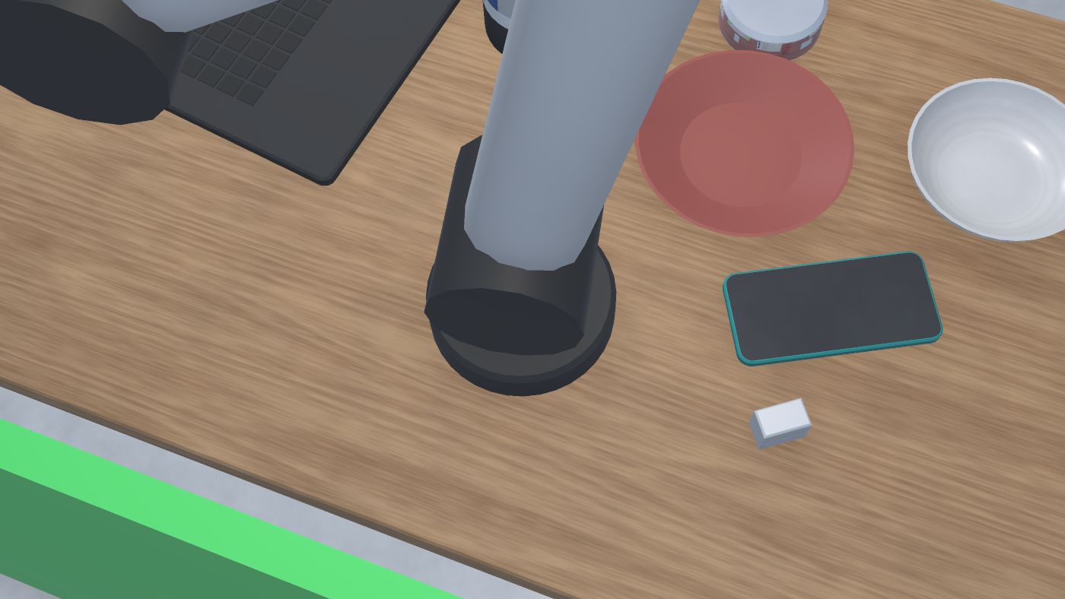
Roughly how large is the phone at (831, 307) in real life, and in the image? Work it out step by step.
True size ≈ 15.2 cm
Edges: (730, 321), (932, 295)
Size in pixels = √((932 - 730)² + (321 - 295)²) = 204 px
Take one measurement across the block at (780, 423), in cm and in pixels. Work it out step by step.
True size ≈ 4.0 cm
Edges: (752, 431), (808, 416)
Size in pixels = √((808 - 752)² + (431 - 416)²) = 58 px
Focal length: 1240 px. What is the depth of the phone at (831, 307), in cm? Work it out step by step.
Distance from the camera = focal length × true size / size in pixels = 1240 × 15.2 / 204 = 92.4 cm
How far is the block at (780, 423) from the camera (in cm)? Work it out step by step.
Distance from the camera = focal length × true size / size in pixels = 1240 × 4.0 / 58 = 85.5 cm
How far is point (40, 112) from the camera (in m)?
1.009
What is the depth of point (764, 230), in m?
0.926
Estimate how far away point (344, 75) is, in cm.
100.3
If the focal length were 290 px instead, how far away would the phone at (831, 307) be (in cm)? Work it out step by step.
Distance from the camera = focal length × true size / size in pixels = 290 × 15.2 / 204 = 21.6 cm
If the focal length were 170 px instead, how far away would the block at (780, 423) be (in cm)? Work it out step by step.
Distance from the camera = focal length × true size / size in pixels = 170 × 4.0 / 58 = 11.7 cm
